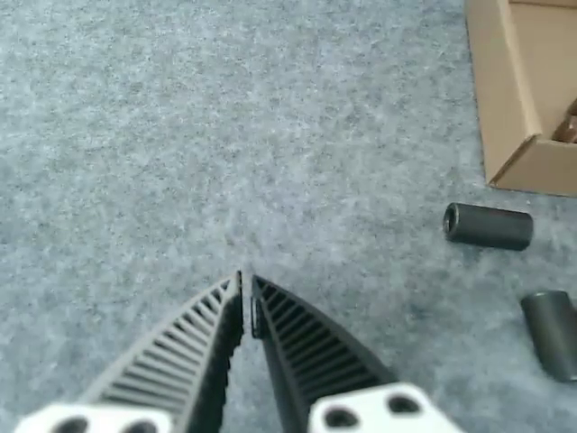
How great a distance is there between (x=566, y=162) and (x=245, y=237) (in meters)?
0.158

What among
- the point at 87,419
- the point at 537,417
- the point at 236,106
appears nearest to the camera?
the point at 87,419

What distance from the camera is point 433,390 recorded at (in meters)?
0.176

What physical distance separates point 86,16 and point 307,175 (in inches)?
7.73

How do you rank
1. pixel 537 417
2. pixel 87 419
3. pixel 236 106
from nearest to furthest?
pixel 87 419 < pixel 537 417 < pixel 236 106

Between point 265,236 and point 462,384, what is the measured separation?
0.111 metres

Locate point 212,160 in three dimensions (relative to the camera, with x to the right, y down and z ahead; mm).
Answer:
(-41, -33, 224)

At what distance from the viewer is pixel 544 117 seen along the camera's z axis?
0.804ft

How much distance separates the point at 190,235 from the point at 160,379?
12.4 centimetres

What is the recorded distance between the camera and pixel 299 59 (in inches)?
10.21

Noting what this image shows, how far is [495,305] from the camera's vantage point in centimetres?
19.1

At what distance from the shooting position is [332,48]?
0.264 metres

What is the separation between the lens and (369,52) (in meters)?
0.263

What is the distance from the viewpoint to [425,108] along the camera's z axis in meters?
0.243

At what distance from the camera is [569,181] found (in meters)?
0.204

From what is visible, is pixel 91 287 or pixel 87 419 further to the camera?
pixel 91 287

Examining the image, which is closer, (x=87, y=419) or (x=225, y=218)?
(x=87, y=419)

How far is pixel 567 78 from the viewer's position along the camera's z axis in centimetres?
25.8

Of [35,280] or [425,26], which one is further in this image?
[425,26]

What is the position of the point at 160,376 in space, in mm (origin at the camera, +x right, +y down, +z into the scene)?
(-27, 33, 87)

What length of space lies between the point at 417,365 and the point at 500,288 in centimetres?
5.6

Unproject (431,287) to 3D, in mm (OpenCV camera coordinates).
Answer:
(69, 32, 195)

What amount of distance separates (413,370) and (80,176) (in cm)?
19.3
